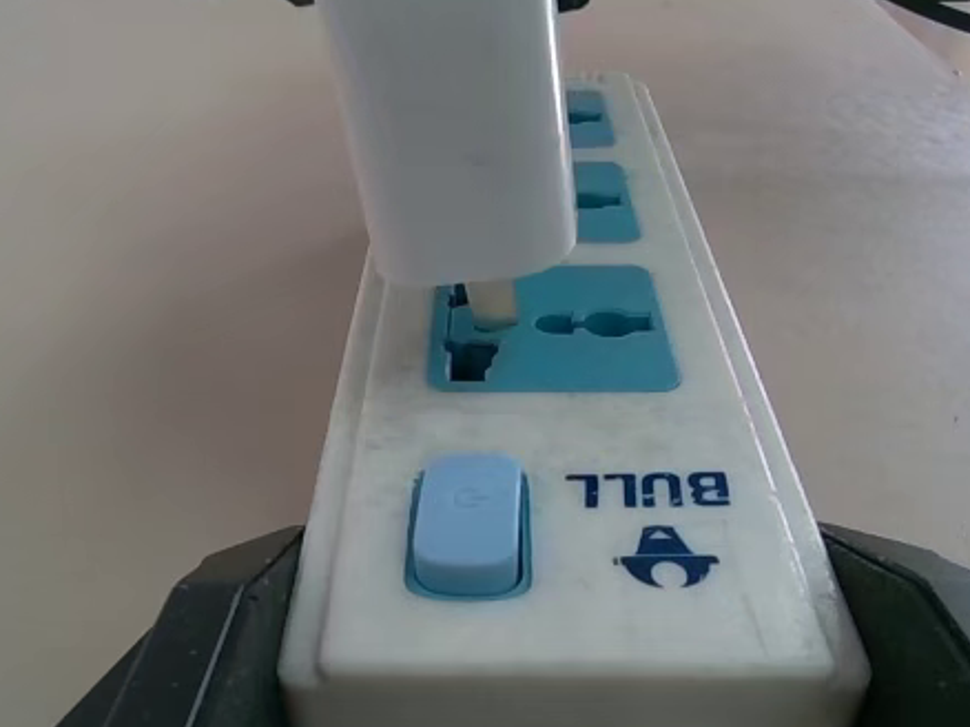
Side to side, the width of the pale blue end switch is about 12 millimeters.
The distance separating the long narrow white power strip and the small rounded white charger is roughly 49 millimeters.
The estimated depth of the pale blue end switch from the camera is 89 millimeters.
